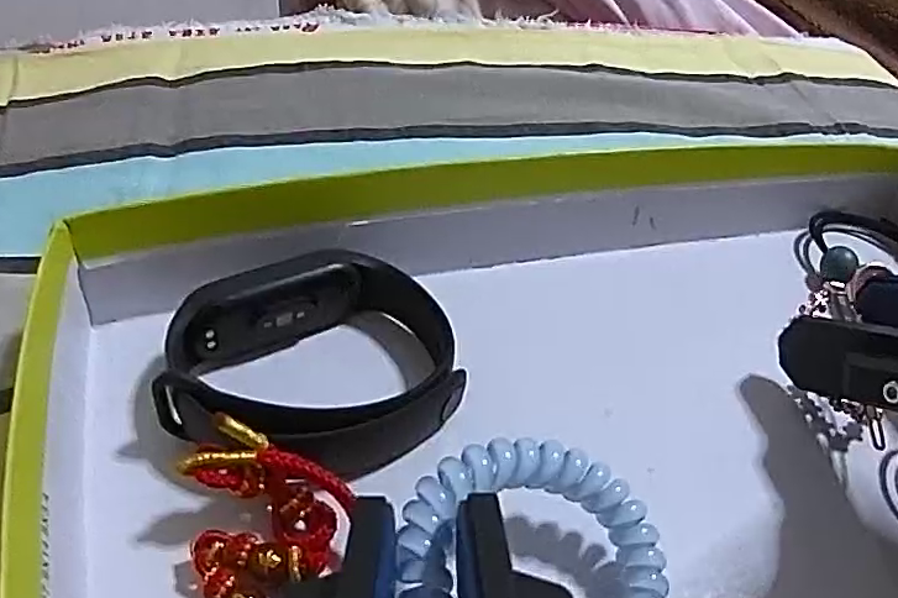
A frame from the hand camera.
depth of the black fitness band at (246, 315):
169 millimeters
